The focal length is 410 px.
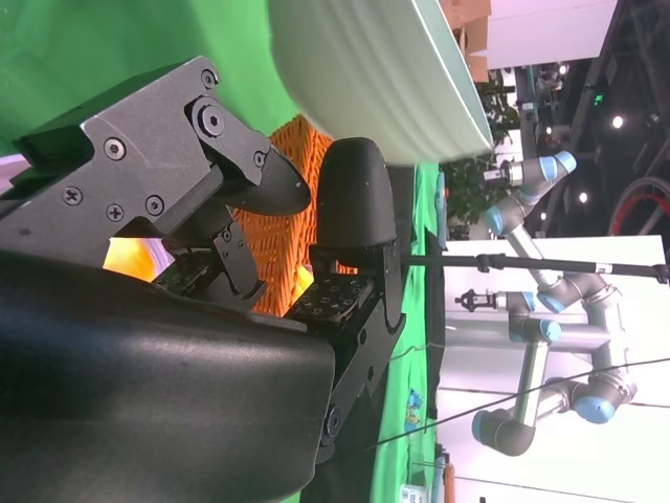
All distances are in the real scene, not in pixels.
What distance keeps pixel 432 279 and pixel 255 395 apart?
3.885 ft

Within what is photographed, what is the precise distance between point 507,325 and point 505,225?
369mm

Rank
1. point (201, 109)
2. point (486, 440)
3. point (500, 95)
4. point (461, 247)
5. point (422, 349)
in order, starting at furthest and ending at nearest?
point (500, 95), point (461, 247), point (486, 440), point (422, 349), point (201, 109)

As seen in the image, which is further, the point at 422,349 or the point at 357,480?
the point at 422,349

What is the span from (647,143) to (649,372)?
315.5 centimetres

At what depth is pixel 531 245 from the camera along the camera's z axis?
152.5 cm

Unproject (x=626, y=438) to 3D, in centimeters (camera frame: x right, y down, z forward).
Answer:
(106.8, 70.1, 150.0)

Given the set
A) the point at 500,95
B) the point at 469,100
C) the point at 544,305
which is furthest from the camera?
the point at 500,95

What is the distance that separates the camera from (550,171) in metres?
1.140

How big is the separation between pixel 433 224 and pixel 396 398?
699mm

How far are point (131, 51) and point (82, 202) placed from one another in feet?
0.799

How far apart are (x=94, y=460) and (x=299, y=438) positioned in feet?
0.156

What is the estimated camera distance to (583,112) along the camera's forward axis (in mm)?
4587

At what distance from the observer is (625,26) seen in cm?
381.0

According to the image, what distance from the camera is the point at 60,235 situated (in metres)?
0.079

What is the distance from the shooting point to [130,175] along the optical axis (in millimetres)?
92

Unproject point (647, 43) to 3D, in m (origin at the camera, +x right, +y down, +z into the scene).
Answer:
(2.661, -1.793, 3.489)

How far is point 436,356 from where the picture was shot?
3.946 feet

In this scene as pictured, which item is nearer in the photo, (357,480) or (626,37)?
(357,480)

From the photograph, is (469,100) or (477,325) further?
(477,325)

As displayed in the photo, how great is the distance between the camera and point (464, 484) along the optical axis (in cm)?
160.9

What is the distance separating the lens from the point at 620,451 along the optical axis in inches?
58.86

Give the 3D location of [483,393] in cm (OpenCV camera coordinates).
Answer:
(59.2, 59.2, 167.6)
